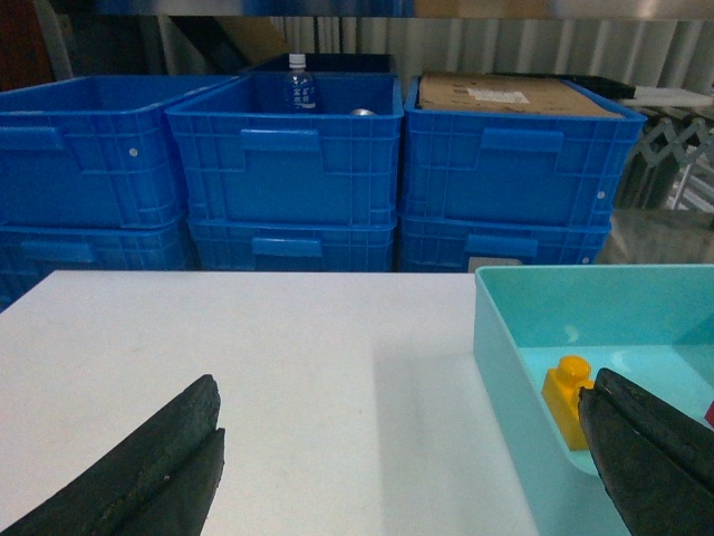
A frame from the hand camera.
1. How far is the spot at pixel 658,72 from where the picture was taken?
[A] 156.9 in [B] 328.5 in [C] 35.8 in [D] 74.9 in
[D]
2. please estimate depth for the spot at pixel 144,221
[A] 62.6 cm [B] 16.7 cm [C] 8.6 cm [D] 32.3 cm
[A]
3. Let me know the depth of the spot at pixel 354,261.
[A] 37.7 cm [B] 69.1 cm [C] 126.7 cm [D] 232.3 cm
[B]
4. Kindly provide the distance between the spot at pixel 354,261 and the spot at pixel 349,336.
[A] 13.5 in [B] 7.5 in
[B]
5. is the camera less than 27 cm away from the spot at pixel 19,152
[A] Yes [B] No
[B]
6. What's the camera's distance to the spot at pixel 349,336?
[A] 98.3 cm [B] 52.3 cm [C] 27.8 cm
[B]
